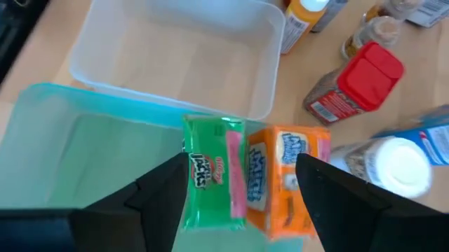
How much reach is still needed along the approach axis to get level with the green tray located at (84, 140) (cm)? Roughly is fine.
13
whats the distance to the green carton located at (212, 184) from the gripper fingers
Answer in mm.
33
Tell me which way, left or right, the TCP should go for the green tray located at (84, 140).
left
